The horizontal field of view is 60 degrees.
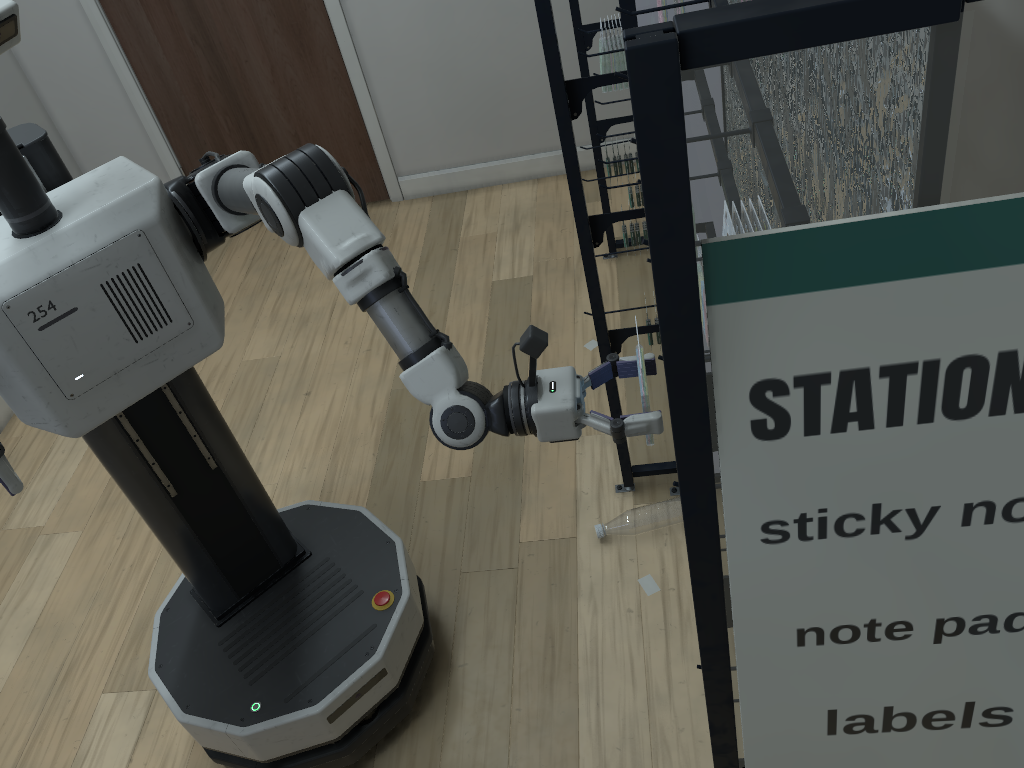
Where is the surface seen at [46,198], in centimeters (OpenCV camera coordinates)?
(-61.8, -24.6, 118.1)

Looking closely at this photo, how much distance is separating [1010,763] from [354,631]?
1226mm

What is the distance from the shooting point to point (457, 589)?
6.875ft

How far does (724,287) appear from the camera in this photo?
1.702ft

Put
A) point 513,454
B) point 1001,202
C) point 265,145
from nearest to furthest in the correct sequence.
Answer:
1. point 1001,202
2. point 513,454
3. point 265,145

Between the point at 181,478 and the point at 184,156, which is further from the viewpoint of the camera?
the point at 184,156

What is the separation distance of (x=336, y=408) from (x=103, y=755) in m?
1.10

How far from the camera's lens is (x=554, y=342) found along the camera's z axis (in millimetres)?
2707

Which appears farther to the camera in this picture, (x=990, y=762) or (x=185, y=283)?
(x=185, y=283)

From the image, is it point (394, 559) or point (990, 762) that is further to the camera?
point (394, 559)

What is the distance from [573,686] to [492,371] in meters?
1.07

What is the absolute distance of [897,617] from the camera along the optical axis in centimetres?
69.1

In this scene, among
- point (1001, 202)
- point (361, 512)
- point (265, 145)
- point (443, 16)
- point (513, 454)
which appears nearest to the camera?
point (1001, 202)

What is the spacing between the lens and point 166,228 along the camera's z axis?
123.9 cm

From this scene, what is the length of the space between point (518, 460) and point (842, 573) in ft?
5.64

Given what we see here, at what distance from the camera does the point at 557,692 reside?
6.061ft

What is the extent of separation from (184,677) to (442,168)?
7.466ft

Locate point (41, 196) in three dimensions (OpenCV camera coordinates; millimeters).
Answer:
(-619, -247, 1170)

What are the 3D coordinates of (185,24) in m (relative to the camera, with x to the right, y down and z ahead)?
(-1.160, -1.277, 3.161)

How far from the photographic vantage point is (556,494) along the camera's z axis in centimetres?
225.2

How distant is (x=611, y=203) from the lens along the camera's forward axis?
3236 millimetres

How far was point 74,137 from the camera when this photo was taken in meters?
3.48

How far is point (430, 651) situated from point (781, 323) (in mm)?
1553
